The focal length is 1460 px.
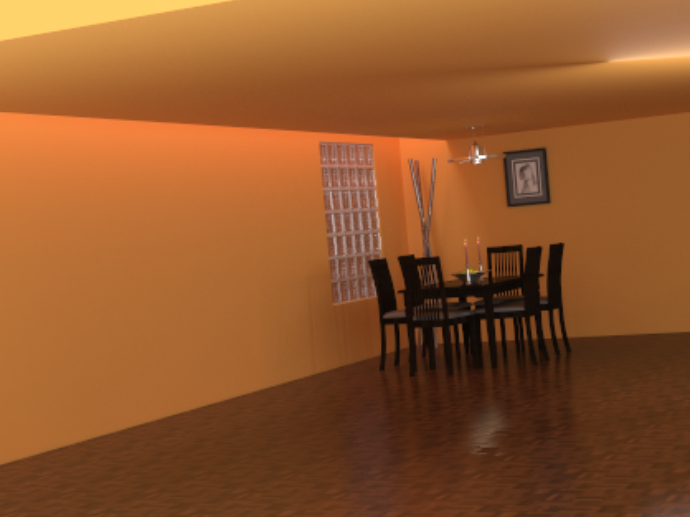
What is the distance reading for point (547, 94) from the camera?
28.6ft

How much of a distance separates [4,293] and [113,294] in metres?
1.02

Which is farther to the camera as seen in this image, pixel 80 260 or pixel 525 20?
pixel 80 260

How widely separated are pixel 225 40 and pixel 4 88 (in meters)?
1.24

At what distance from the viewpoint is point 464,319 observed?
10084mm

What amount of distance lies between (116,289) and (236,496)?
9.14ft

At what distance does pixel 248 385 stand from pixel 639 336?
3555 mm

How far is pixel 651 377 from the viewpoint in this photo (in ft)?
28.9

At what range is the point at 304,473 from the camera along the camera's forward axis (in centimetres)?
627

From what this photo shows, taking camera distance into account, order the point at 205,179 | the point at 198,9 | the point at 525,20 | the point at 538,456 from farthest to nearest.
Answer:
the point at 205,179
the point at 538,456
the point at 525,20
the point at 198,9

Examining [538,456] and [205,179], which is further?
[205,179]

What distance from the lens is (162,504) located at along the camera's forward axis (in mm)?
5769

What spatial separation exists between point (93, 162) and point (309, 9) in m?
3.89

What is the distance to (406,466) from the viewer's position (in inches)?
246

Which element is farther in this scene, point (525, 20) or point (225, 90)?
point (225, 90)

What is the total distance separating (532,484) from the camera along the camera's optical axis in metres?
5.60

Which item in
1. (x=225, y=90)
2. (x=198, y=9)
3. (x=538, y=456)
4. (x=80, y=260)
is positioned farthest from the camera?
(x=80, y=260)

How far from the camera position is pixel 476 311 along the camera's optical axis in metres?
10.3

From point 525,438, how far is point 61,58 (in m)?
2.89

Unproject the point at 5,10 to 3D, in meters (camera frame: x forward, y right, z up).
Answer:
(4.58, -1.08, 0.79)

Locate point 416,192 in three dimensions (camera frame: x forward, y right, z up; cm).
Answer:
(1222, 59, 55)

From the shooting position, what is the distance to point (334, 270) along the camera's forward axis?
36.8 feet

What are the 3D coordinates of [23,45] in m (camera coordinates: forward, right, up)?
(4.74, -1.05, 0.70)
